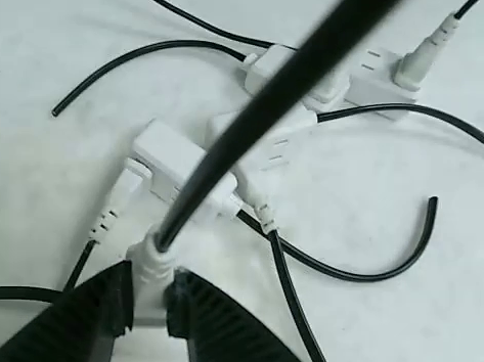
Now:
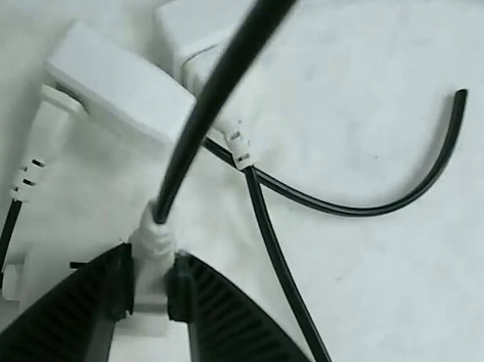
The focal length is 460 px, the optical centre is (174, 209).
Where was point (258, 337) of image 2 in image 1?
on the gripper
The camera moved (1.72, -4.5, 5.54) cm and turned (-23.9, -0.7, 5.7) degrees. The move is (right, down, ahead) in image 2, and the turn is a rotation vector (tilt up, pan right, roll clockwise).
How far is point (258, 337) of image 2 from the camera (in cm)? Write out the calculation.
Match in image 1: it moves with the camera, so can't triangulate
Depth ≈ 10.1 cm
